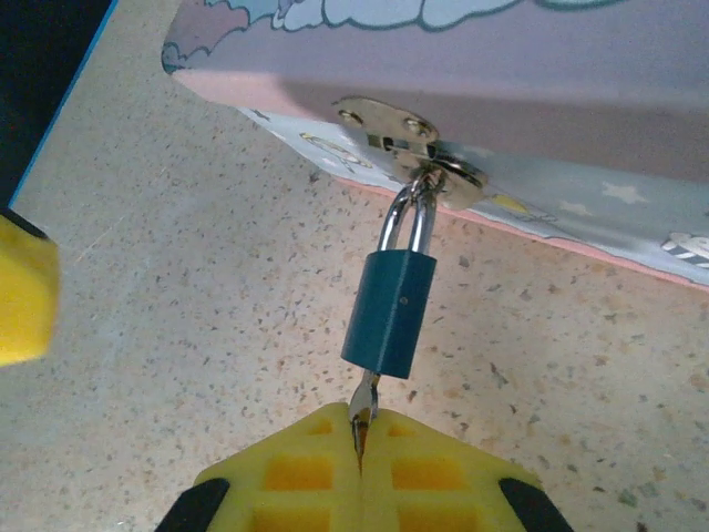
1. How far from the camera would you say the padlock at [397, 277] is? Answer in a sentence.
It's roughly 8.3 cm from the lens.
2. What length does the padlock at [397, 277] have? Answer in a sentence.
I make the padlock at [397, 277] about 3.9 cm.
